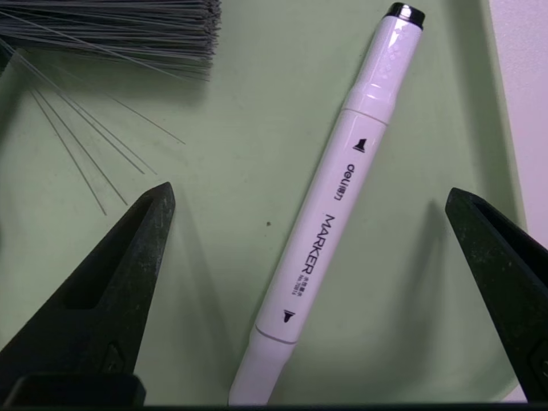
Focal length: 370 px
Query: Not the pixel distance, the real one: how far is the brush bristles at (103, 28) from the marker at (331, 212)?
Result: 3.3 inches.
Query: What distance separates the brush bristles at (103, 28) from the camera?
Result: 3.9 inches.
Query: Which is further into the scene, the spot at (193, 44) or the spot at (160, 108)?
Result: The spot at (160, 108).
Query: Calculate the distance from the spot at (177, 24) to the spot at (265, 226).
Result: 2.8 inches.
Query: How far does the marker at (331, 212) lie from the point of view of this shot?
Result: 4.6 inches.
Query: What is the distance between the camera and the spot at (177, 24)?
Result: 3.9 inches.
